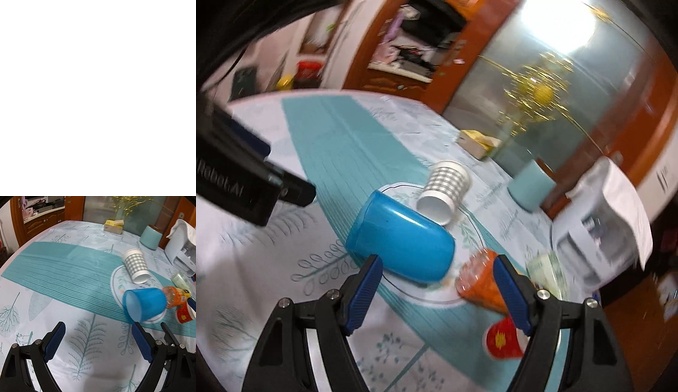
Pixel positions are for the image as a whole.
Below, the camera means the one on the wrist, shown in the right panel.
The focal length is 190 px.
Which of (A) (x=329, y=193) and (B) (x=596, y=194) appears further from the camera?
(B) (x=596, y=194)

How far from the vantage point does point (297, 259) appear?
0.14m

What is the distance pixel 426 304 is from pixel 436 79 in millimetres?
845

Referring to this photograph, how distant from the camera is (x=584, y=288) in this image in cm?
38.9

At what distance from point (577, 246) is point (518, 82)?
0.59m

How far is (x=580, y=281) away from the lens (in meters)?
0.40

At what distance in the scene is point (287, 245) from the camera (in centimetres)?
13.8

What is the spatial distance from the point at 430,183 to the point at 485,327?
0.21m

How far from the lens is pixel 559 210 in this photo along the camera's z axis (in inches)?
21.96

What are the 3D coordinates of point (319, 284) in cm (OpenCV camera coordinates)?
(-11.1, 7.2, 13.6)

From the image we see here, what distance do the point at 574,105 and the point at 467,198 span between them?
0.55 metres

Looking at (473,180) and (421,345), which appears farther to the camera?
(473,180)

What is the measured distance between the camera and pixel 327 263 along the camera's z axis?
154mm

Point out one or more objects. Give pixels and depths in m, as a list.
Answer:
- orange packet (482, 283): 0.176 m
- striped paper cup (446, 187): 0.246 m
- blue cup (404, 238): 0.164 m

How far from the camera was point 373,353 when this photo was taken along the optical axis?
11.9 centimetres

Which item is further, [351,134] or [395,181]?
[351,134]

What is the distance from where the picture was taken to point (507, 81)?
1.774 ft

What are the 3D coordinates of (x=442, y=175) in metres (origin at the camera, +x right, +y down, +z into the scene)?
(0.008, -0.047, 0.261)
